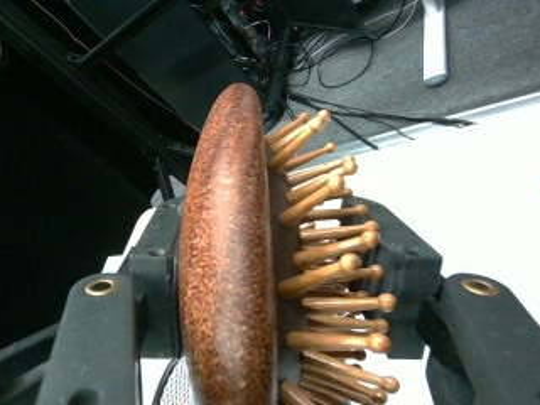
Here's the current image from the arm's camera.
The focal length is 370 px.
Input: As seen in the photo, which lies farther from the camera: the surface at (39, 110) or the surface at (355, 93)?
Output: The surface at (355, 93)
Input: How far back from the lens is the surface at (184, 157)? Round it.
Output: 1.5 meters
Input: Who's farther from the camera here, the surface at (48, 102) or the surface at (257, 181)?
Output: The surface at (48, 102)
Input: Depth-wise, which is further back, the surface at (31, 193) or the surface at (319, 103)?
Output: The surface at (319, 103)
